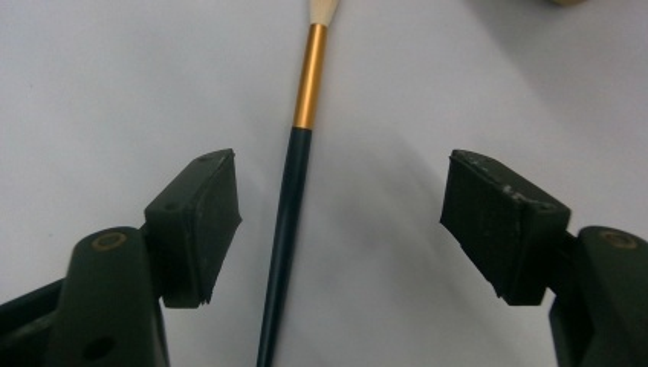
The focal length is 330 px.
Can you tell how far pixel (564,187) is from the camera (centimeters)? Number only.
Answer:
11.7
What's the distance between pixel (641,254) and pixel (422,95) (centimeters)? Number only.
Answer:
7.5
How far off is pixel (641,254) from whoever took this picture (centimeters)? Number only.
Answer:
6.2
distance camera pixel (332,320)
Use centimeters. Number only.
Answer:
12.6
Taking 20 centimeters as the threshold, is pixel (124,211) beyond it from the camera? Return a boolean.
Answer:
False
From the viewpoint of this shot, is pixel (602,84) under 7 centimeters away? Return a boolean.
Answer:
False
